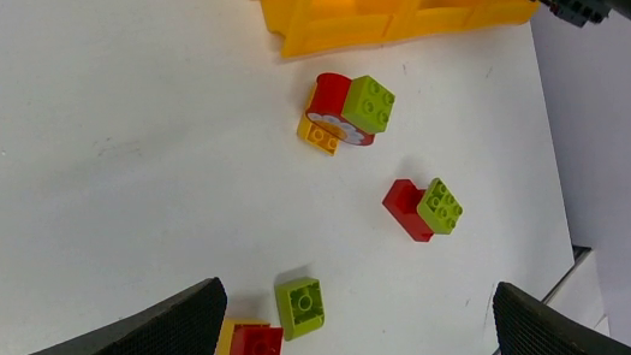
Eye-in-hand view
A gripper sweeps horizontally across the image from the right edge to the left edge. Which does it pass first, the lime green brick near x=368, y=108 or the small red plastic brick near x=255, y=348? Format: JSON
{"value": "the lime green brick"}

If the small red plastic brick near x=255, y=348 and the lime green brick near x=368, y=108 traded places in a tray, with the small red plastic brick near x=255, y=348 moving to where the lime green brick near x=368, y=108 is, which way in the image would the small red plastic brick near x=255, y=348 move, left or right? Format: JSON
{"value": "right"}

